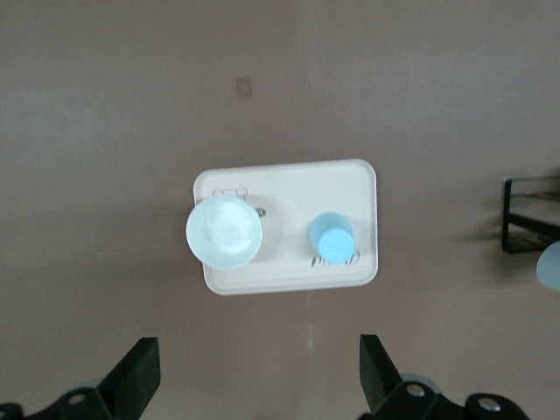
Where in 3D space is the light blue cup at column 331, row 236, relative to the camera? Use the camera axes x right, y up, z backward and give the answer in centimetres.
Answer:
7.1, -3.4, -49.9
